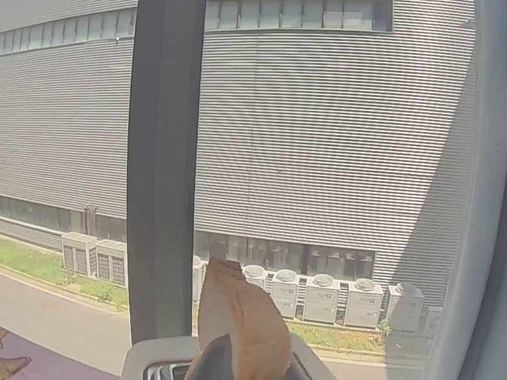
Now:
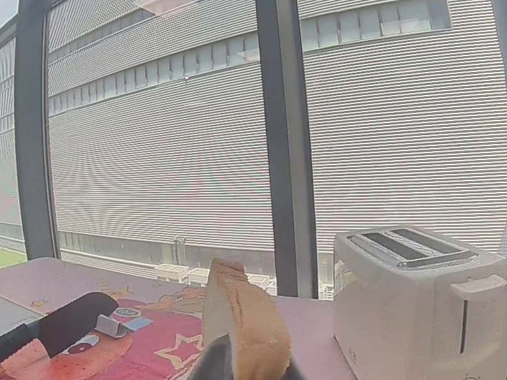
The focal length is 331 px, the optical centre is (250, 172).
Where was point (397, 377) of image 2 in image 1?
out of view
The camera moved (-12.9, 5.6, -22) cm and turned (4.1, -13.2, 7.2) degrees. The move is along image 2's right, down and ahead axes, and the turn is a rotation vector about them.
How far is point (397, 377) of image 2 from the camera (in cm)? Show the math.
Match in image 1: out of view, so can't triangulate
Depth by eye ≈ 23.4 cm
